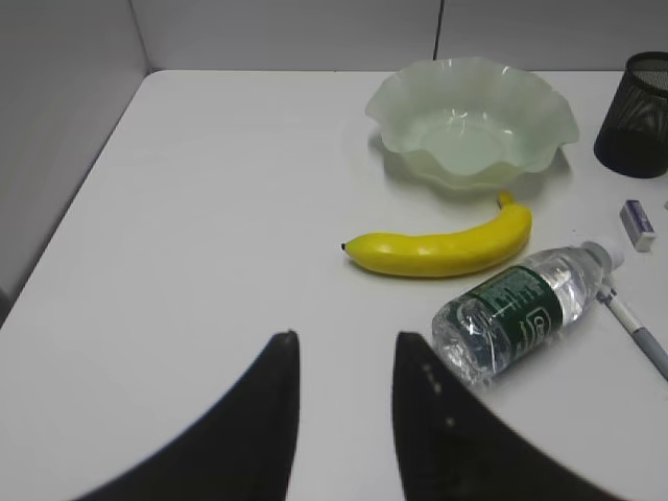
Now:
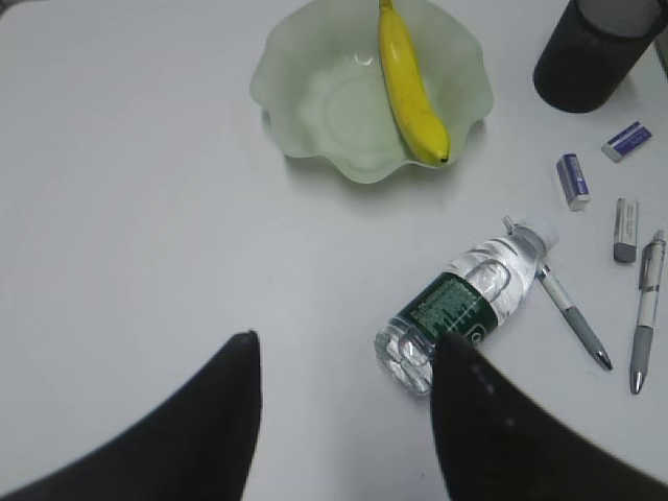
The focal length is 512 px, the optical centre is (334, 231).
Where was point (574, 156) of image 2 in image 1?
[637, 201]
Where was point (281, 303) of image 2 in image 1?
[341, 290]
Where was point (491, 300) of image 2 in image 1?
[555, 288]
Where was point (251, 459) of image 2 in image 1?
on the gripper
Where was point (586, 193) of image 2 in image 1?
[651, 231]
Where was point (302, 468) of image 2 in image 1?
[343, 438]
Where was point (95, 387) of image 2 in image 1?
[153, 334]
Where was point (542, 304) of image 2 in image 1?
[609, 325]
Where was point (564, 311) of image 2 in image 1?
[632, 332]
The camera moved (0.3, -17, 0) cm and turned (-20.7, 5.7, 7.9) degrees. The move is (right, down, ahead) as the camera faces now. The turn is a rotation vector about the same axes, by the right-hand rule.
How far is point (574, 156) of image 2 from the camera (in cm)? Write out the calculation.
Match in image 1: (637, 201)
Lens distortion: small
Corrected for the turn = (637, 201) rotated by (20.7, -5.7, -7.9) degrees = (579, -32)
Parallax in y = -32 - 156 = -188 px
Pixels from centre = -32 - 231 = -263 px
Depth = (focal length × move down - pixels from centre × move ahead) / parallax = (512 × (-17) - (-263) × 0) / (-188) = (-8704 - 0) / (-188) = -8704 / (-188) = 46.3 cm
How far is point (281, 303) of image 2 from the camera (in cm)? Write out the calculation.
Match in image 1: (341, 290)
Lens distortion: small
Corrected for the turn = (341, 290) rotated by (20.7, -5.7, -7.9) degrees = (284, 105)
Parallax in y = 105 - 303 = -198 px
Pixels from centre = 105 - 231 = -126 px
Depth = (focal length × move down - pixels from centre × move ahead) / parallax = (512 × (-17) - (-126) × 0) / (-198) = (-8704 - 0) / (-198) = -8704 / (-198) = 44.0 cm
